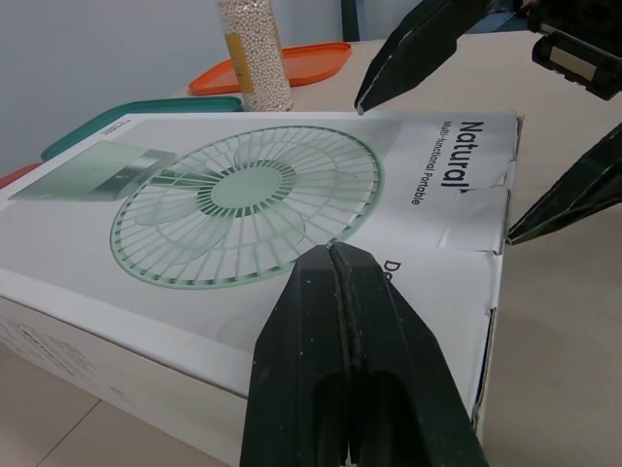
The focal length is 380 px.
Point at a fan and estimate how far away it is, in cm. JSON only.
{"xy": [227, 216], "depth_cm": 14.9}
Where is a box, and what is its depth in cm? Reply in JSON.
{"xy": [154, 240], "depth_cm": 14.5}
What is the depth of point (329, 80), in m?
0.509
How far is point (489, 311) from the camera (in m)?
0.090
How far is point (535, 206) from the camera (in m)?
0.124
